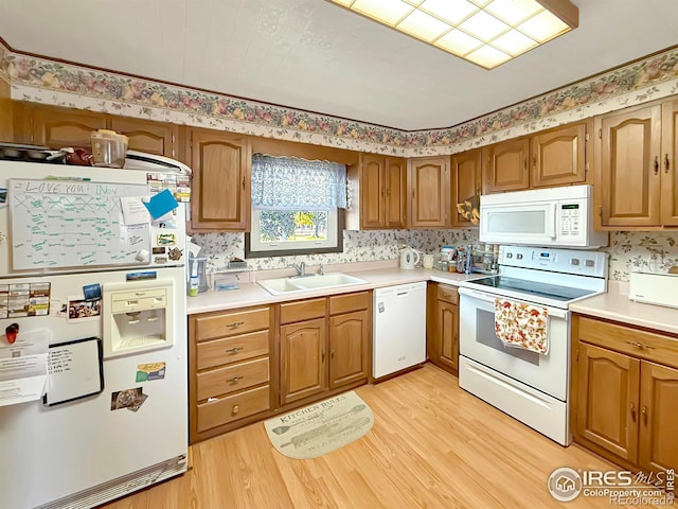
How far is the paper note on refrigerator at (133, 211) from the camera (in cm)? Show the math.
Edges: (121, 212), (149, 213)
True size ~ 13.7 cm
Size in the image = sqrt((149 - 121)**2 + (213 - 212)**2) = 28 px
Focal length ~ 300 px
Distance = focal length * true size / size in the image = 300 * 13.7 / 28 = 146.8 cm
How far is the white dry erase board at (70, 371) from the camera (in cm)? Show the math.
Edges: (73, 341), (73, 401)
True size ~ 27.8 cm
Size in the image = 401 - 341 = 60 px
Distance = focal length * true size / size in the image = 300 * 27.8 / 60 = 139.0 cm
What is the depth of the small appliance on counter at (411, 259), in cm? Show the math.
Edges: (409, 246), (409, 270)
True size ~ 26.2 cm
Size in the image = 270 - 246 = 24 px
Distance = focal length * true size / size in the image = 300 * 26.2 / 24 = 327.5 cm
